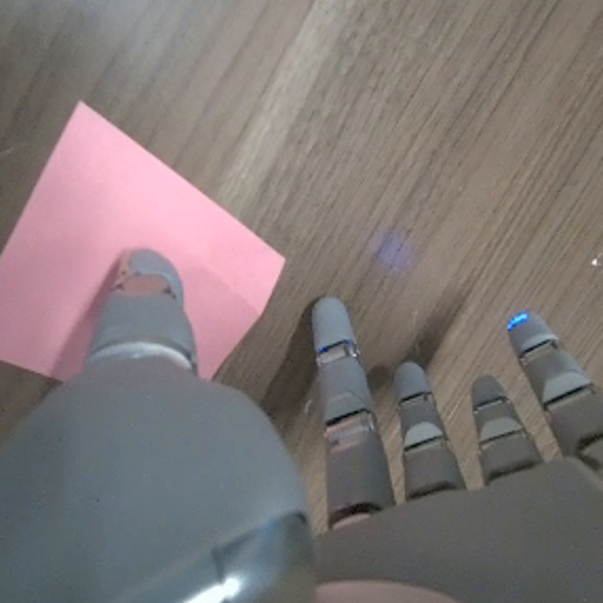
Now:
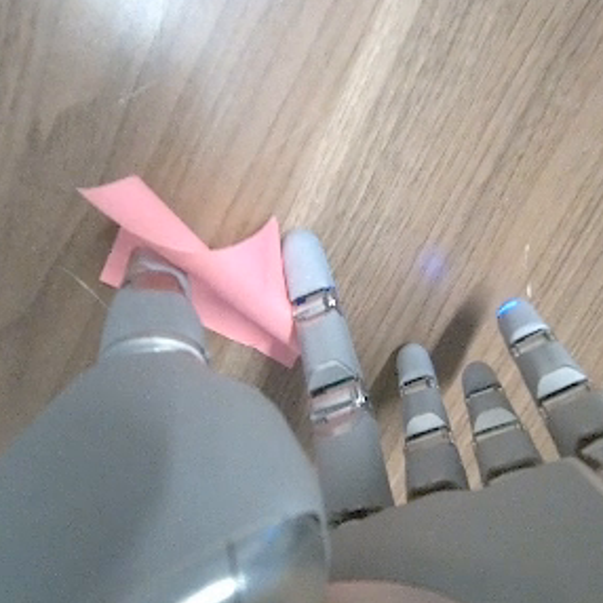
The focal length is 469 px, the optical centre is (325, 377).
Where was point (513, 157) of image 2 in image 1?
[397, 232]
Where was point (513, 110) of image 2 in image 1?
[397, 191]
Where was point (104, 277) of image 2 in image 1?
out of view
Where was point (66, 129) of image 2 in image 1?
out of view
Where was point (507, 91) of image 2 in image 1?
[391, 174]
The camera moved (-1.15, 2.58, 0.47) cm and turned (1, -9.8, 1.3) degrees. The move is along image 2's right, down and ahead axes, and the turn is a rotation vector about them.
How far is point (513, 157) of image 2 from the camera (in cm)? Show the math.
Match in image 1: (397, 232)
Lens distortion: small, but non-square pixels can throw off triangulation
Depth by eye ≈ 18.2 cm
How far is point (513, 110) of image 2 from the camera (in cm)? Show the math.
Match in image 1: (397, 191)
Lens distortion: small, but non-square pixels can throw off triangulation
Depth by eye ≈ 17.4 cm
